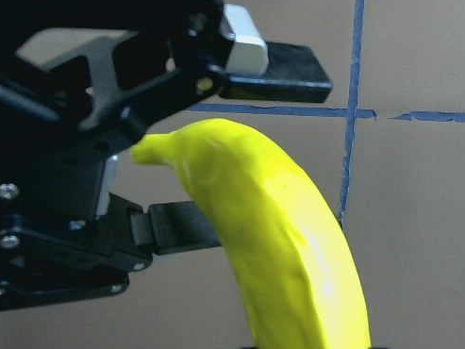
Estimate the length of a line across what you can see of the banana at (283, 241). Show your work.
True size: about 3.7 cm
Endpoints: (233, 272), (332, 212)
Size in the image = sqrt((332 - 233)^2 + (272 - 212)^2) = 116 px
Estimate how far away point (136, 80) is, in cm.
13.7
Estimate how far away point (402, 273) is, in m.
0.40
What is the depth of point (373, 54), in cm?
47.4
